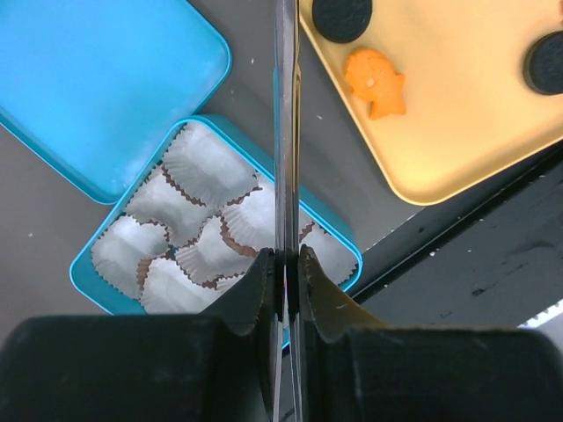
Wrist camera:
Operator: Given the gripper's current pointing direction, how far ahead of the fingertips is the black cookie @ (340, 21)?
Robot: Approx. 0.195m
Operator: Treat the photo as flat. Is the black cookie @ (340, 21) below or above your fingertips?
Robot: Above
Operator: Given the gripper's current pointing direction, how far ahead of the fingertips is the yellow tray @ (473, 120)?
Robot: Approx. 0.160m
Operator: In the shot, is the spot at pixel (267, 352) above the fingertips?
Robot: No
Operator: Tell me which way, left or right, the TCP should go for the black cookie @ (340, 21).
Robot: Right
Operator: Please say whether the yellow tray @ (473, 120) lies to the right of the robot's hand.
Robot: Yes
